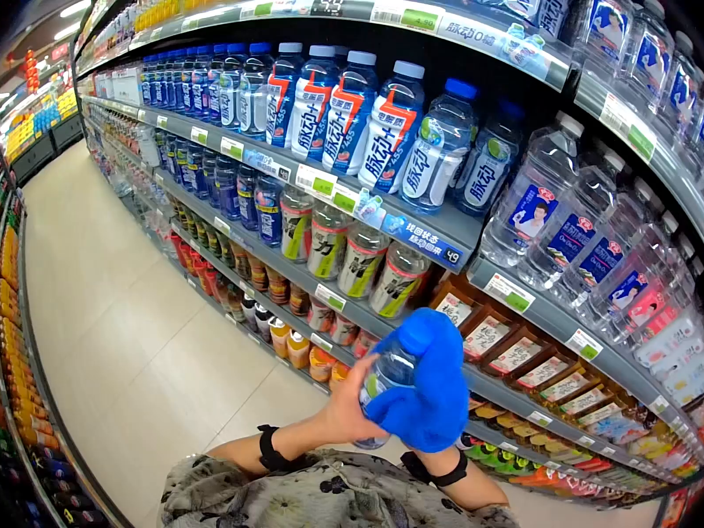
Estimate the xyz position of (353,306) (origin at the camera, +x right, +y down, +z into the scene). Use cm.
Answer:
(0.4, 10.2, 63.9)

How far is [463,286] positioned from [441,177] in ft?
0.707

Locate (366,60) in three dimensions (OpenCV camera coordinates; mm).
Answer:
(20, -285, 300)

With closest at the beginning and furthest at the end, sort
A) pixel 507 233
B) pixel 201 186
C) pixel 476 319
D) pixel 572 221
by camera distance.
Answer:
pixel 572 221, pixel 507 233, pixel 476 319, pixel 201 186

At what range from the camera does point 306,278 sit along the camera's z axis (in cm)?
66.7

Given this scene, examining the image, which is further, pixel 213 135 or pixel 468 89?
pixel 213 135

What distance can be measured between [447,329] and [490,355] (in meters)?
0.357

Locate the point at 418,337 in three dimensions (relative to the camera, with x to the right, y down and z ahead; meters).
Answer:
(0.066, 0.073, 0.256)

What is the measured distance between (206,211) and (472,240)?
0.776 meters

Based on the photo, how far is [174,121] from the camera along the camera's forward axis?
1.857 feet

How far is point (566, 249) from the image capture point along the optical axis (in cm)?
27.9

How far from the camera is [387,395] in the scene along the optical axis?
0.246m

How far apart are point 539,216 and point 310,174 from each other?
0.363 m

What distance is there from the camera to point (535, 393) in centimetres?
50.6

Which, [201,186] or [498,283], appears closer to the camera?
[498,283]

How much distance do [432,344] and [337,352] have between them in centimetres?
67.3

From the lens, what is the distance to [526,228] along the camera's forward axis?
0.988 ft

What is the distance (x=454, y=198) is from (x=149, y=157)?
1.148 m

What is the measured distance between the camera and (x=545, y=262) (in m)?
0.326

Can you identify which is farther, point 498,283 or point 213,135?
point 213,135

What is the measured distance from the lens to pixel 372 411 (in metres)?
0.249

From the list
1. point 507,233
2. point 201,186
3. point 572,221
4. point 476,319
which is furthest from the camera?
point 201,186

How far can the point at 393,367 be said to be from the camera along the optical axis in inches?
10.66
